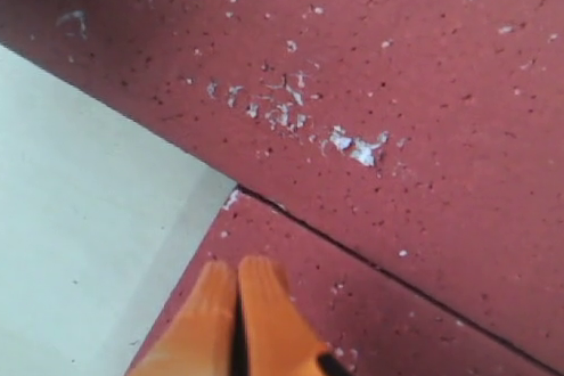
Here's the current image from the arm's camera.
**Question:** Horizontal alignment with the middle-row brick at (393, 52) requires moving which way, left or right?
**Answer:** right

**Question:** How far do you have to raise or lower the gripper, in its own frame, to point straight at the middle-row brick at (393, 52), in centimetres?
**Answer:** 4.2 cm up

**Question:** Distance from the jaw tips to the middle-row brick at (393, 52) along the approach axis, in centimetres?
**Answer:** 6.0 cm

